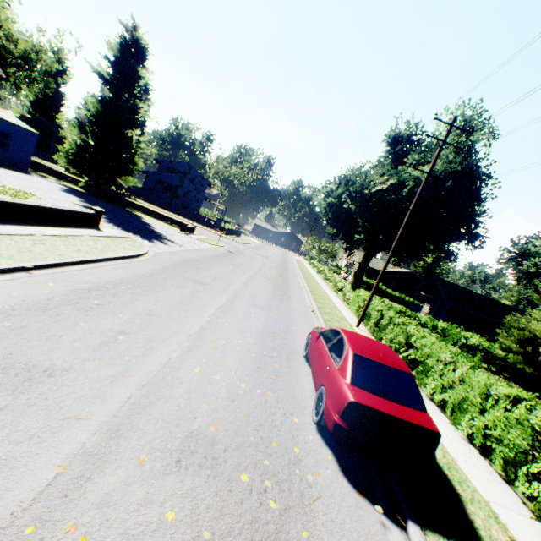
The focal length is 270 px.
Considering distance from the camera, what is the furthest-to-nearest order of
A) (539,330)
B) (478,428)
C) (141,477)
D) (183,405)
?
(539,330), (478,428), (183,405), (141,477)

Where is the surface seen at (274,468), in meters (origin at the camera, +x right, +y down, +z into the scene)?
(0.06, 2.87, 3.92)

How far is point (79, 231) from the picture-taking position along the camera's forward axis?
1163cm

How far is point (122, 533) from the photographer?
2.53 meters

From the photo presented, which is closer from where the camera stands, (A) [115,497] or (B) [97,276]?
(A) [115,497]

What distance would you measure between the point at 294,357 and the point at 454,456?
13.8 ft

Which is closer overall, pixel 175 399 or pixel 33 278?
pixel 175 399

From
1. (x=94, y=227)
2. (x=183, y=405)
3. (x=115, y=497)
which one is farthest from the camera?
(x=94, y=227)

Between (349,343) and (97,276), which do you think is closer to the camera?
(349,343)

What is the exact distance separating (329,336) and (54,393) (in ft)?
18.1

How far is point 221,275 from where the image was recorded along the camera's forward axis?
14.6m

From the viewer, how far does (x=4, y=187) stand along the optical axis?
14203 mm

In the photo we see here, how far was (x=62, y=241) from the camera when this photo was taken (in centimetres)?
948

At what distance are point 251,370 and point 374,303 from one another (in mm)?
12077

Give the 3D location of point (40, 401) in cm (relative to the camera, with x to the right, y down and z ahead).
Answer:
(-296, 168, 348)

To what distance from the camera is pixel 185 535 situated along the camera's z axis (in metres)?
2.71

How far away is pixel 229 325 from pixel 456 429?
6805mm

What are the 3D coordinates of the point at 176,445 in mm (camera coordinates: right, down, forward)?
(-1267, 2358, 3637)

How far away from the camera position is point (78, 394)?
381 cm

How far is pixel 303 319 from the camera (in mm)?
12766

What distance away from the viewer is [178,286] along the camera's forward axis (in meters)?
10.1

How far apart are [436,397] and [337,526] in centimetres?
647

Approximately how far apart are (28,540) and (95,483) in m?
0.62
